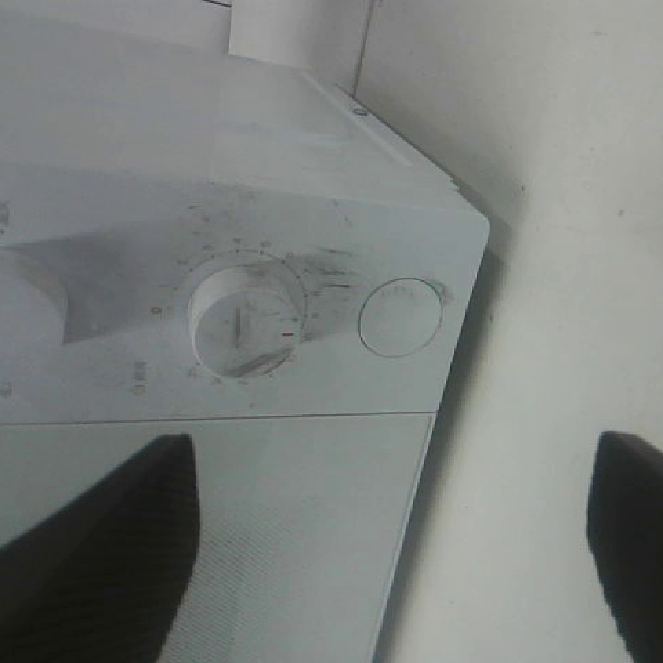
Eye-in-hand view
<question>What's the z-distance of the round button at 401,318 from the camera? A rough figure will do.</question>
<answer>27 cm.</answer>
